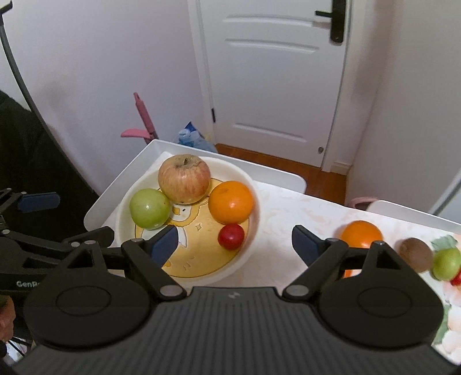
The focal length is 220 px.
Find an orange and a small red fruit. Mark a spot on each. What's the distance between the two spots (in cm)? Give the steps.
Orange: pixel (231, 202), depth ≈ 25.7 cm
Small red fruit: pixel (231, 236), depth ≈ 24.4 cm
Offset in the image plane ≈ 3.9 cm
Depth offset = 25.7 − 24.4 = 1.3 cm
Total distance = √(offset in the image plane² + depth offset²) = √(3.9² + 1.3²) = 4.1 cm
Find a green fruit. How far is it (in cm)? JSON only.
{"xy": [149, 206], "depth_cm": 25.2}
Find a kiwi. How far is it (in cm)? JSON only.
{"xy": [412, 245], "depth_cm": 20.2}
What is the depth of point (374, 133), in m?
0.829
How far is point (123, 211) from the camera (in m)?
0.271
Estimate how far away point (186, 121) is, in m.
1.242
